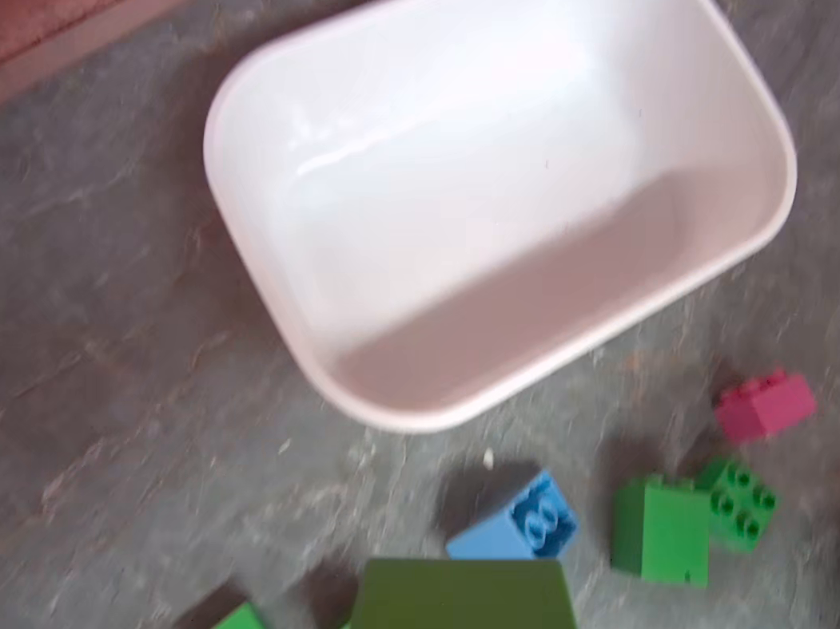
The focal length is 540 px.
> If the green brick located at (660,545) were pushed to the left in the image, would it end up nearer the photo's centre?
Yes
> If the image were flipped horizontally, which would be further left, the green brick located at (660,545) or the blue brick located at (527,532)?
The green brick
